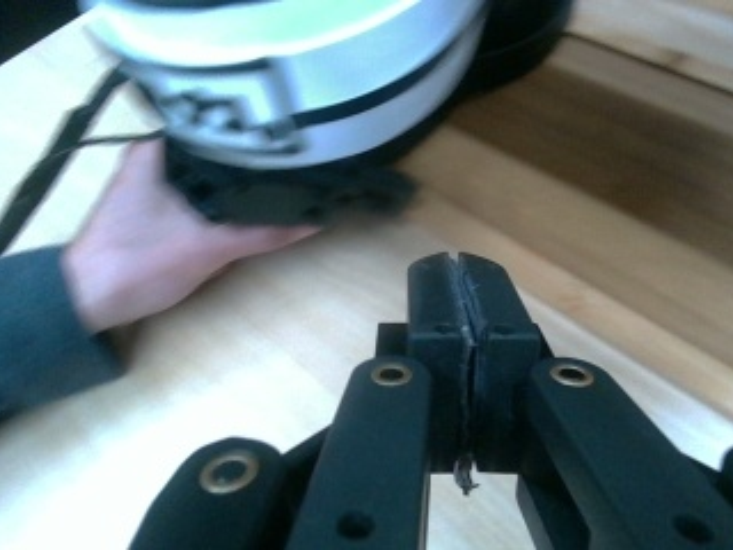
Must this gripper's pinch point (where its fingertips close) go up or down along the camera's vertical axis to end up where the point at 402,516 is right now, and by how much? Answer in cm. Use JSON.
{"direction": "down", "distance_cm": 1.8}

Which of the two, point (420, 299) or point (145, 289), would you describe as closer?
point (420, 299)

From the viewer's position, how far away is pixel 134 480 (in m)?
0.268

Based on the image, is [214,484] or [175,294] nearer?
[214,484]

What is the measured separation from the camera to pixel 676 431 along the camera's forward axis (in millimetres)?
231

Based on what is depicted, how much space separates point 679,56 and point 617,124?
84mm

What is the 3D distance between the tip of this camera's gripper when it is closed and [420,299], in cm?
2.1

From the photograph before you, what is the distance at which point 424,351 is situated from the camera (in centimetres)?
8.1

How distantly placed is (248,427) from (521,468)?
0.216 meters

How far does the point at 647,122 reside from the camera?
0.322m

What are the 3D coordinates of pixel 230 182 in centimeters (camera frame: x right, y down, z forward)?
(-6.0, -4.1, 22.6)

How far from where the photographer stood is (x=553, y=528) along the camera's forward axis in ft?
0.216

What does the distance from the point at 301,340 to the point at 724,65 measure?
1.147 feet

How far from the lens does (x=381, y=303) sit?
294 millimetres

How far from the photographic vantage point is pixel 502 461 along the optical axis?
82 millimetres

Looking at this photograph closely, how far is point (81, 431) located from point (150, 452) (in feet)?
0.149

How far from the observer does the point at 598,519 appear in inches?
2.01

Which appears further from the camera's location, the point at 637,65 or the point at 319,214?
the point at 637,65

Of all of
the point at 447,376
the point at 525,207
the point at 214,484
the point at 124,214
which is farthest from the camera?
the point at 525,207

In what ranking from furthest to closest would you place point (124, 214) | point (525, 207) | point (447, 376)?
point (525, 207) → point (124, 214) → point (447, 376)

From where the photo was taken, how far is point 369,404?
0.067 meters

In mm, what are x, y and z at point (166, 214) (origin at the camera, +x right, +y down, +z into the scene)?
(-96, -29, 248)

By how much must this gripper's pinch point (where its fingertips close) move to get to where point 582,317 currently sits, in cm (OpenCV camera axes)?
(10.1, 1.7, 15.2)

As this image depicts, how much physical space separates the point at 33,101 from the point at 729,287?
547mm

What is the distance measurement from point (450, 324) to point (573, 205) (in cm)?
25.0

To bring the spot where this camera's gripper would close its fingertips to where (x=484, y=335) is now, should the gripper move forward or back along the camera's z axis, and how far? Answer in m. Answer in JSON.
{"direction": "back", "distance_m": 0.032}

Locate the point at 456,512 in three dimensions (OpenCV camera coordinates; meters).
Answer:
(0.043, 0.112, 0.232)
